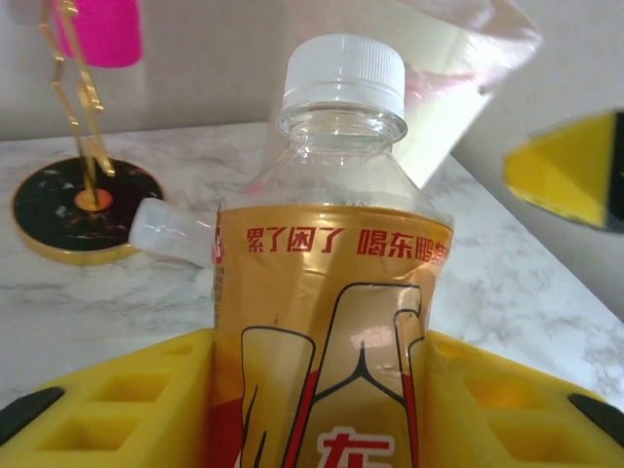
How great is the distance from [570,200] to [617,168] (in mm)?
26

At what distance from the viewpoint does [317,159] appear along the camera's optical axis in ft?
0.266

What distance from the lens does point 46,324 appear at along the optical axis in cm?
35.0

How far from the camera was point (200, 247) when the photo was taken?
0.399 m

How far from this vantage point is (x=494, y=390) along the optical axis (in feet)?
0.234

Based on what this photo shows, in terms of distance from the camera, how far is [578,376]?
49.3cm

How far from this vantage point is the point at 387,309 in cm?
6.5

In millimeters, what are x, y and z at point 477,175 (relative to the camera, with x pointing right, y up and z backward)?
(356, 120, -812)

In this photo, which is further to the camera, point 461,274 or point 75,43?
point 461,274

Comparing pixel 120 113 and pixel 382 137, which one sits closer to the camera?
pixel 382 137

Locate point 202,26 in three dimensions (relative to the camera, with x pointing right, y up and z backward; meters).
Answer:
(-0.149, 0.282, -0.520)

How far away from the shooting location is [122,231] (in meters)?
0.416

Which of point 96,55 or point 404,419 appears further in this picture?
point 96,55

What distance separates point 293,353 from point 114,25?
17.27 inches

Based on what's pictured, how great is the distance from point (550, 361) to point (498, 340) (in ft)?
0.246

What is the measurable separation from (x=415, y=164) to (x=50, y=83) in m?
0.462

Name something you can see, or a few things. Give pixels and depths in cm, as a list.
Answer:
- gold-labelled bottle (331,292): 6.3 cm

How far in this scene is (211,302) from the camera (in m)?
0.414
